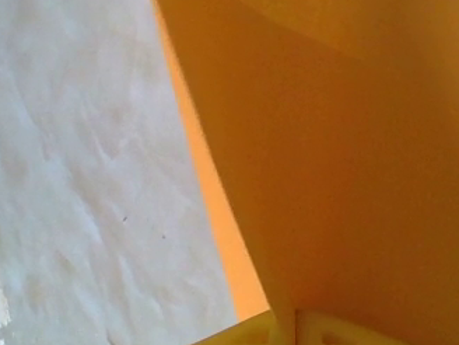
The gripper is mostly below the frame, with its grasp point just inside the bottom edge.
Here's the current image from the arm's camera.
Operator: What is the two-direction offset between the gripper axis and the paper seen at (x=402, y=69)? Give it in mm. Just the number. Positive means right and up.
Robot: (16, 45)
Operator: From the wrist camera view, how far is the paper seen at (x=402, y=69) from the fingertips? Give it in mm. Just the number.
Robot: 49
